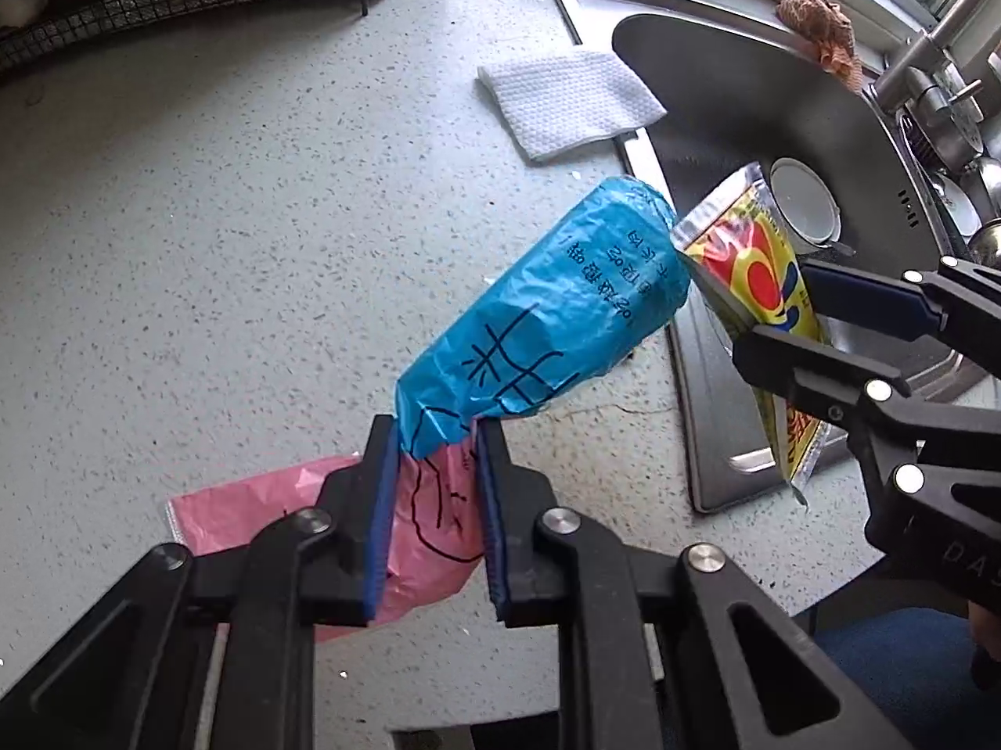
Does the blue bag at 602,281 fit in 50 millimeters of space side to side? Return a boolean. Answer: True
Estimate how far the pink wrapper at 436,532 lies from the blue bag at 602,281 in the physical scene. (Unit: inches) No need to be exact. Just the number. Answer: 3
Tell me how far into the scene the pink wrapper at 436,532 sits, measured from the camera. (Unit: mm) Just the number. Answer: 99
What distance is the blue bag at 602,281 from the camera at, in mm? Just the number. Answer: 117
